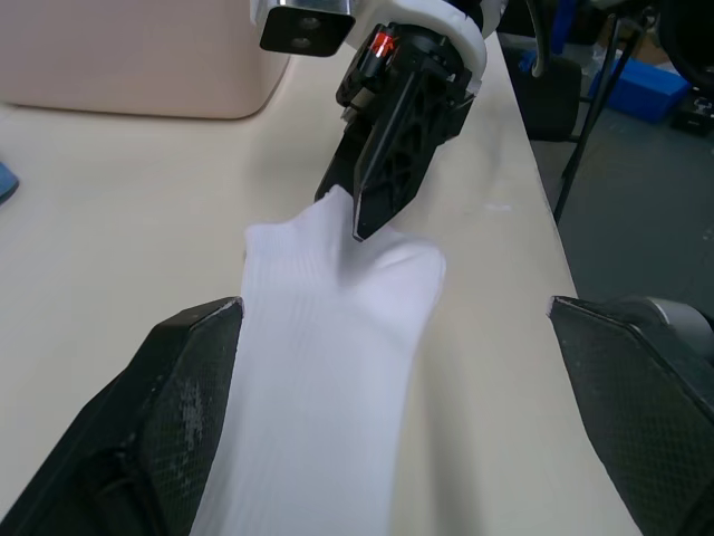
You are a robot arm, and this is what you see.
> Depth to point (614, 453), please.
76 mm
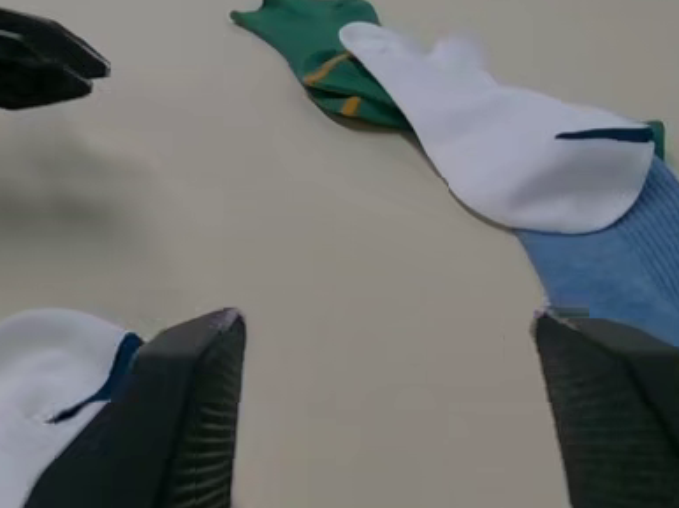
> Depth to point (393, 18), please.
496 mm
